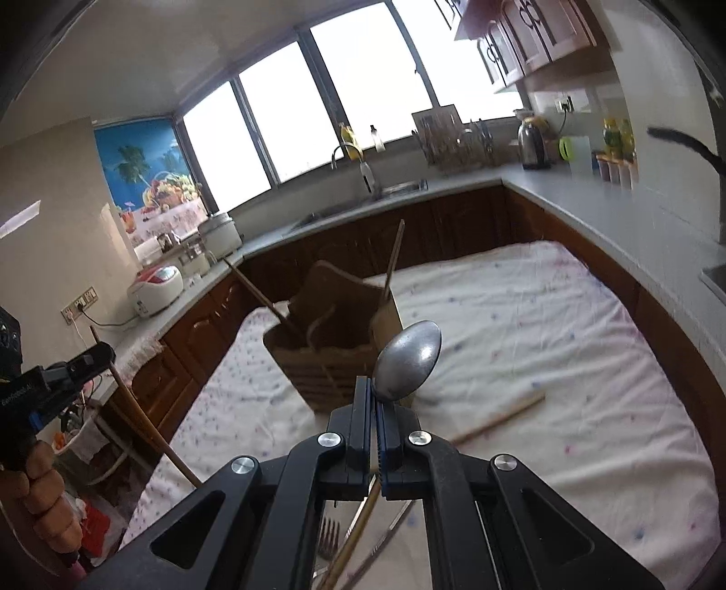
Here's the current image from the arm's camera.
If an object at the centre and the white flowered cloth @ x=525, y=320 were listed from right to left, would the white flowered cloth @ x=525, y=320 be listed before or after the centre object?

Before

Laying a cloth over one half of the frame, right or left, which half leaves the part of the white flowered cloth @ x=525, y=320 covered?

Right

